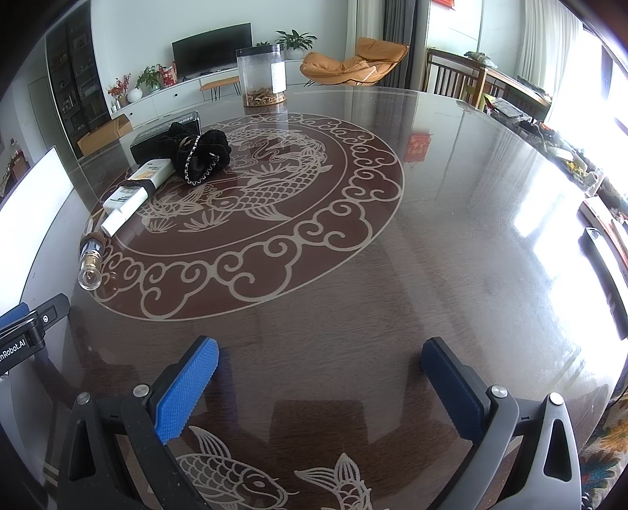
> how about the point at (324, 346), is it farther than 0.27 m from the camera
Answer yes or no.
No
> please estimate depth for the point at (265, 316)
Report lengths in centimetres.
12.6
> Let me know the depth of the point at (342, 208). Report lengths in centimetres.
17.6
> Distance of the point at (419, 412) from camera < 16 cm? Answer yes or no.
Yes
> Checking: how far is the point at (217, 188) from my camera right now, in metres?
0.195
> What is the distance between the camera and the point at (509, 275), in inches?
5.5
